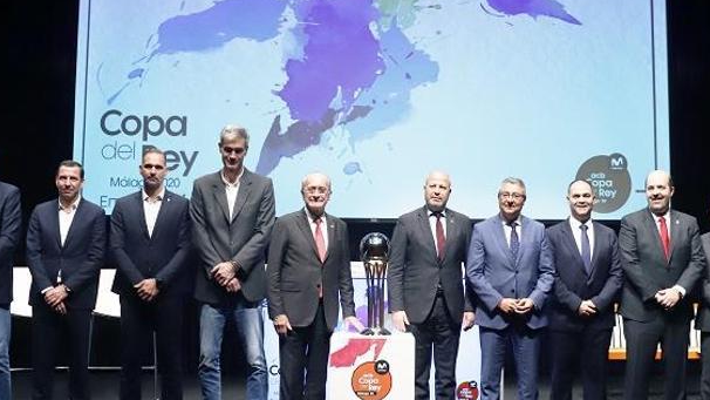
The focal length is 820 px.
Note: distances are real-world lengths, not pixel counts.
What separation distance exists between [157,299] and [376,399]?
49.3 inches

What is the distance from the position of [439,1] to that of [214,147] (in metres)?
1.98

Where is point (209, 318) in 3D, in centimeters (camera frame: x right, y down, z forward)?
(-75, 61, 422)

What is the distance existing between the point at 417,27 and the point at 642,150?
189cm

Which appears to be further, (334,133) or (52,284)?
(334,133)

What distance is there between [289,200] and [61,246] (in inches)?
80.6

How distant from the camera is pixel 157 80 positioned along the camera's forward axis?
6057mm

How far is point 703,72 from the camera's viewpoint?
6547 mm

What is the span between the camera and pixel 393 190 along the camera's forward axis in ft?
19.9

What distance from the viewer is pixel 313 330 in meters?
4.20

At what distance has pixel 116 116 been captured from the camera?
6.03 metres

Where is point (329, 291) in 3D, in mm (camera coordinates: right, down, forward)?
(-128, 468, 4199)

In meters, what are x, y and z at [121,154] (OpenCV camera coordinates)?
(-1.68, -0.33, 5.98)

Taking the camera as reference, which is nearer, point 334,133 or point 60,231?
point 60,231

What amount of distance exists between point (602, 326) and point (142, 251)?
2438mm

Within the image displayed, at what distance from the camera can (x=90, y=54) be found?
6.06 m

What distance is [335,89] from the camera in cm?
610

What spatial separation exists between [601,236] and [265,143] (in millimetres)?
2702

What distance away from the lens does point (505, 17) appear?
611 cm

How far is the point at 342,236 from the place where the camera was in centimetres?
435

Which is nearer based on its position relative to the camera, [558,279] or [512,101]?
[558,279]
